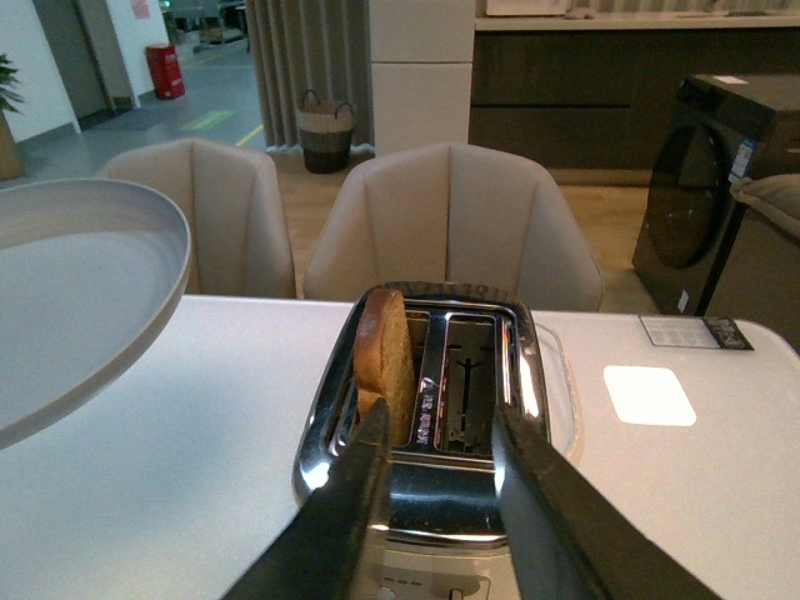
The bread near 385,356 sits 22.5 centimeters from the gripper's fingertips.
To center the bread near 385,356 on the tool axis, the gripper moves 1.8 centimeters to the left and 12.1 centimeters down.
